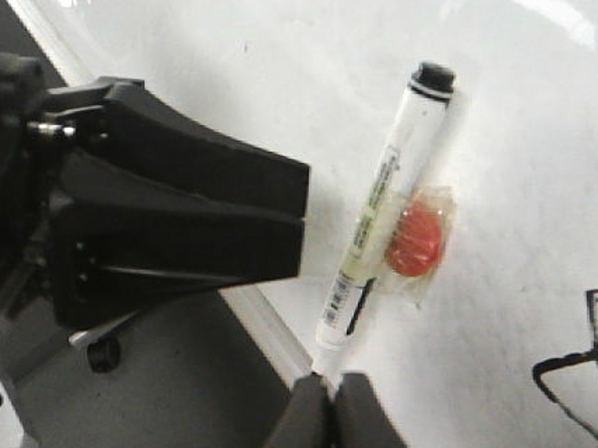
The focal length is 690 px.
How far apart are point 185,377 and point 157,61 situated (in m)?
1.00

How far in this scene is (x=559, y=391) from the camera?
22.5 cm

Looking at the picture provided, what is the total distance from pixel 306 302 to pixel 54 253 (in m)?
0.14

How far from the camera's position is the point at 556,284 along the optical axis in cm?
22.4

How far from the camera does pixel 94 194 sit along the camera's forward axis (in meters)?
0.20

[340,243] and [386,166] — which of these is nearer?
[386,166]

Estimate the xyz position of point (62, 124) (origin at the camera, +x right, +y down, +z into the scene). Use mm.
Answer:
(-74, -31, 220)

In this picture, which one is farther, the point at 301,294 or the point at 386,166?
the point at 301,294

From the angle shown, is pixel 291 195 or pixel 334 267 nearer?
pixel 291 195

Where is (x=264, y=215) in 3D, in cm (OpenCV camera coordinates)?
(-1.0, -0.3, 21.0)

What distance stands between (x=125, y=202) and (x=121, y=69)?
0.856 ft

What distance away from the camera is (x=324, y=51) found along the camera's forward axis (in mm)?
299

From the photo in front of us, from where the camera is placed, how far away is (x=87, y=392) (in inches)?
53.19

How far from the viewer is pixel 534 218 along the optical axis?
228 millimetres

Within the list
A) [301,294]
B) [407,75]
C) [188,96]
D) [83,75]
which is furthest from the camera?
[83,75]

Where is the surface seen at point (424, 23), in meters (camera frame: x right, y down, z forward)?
(0.047, -0.075, 0.257)

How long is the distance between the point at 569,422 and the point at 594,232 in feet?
0.21

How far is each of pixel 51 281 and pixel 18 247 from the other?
0.01 m

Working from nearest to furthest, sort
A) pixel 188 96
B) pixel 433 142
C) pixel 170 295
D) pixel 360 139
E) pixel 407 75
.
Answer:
pixel 170 295 → pixel 433 142 → pixel 407 75 → pixel 360 139 → pixel 188 96

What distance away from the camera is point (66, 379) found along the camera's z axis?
4.514ft

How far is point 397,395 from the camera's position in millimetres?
279

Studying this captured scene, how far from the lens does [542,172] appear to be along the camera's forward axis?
22.5 centimetres

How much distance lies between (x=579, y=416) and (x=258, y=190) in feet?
0.42
